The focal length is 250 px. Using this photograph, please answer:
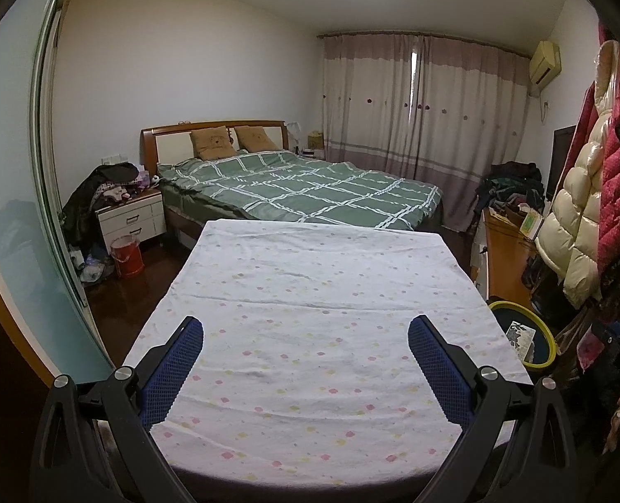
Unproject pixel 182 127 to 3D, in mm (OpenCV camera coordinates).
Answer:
(-1217, -1201, 2017)

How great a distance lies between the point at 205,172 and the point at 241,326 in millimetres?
1905

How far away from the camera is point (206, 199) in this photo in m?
1.496

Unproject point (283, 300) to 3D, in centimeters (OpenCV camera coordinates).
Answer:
(-4.4, 8.1, 41.5)

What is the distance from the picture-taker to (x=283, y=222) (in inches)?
25.59

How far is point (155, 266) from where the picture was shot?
170.1cm

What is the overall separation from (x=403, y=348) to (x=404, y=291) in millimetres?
146

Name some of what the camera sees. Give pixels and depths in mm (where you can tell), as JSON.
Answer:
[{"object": "bin", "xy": [511, 307], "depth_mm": 502}, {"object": "green checked cover", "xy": [305, 189], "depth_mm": 1708}, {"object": "red bucket", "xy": [128, 255], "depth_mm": 1475}, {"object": "box", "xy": [519, 338]}, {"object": "nightstand", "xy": [132, 218], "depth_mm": 1607}, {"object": "white dotted tablecloth", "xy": [305, 267], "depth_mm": 509}]

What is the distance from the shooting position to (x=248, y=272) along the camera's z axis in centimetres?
48.1

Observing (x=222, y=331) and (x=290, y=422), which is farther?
(x=222, y=331)

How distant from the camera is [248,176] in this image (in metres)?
1.984

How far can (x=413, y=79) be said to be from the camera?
247.7cm

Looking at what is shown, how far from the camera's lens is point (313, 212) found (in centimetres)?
130.0

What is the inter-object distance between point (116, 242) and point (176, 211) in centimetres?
54.1

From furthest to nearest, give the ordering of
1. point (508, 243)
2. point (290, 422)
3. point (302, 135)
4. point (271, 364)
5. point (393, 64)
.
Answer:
point (302, 135)
point (393, 64)
point (508, 243)
point (271, 364)
point (290, 422)

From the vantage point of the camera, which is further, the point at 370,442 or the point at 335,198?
the point at 335,198

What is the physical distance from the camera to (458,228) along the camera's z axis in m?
2.778

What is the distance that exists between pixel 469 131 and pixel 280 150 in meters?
2.346
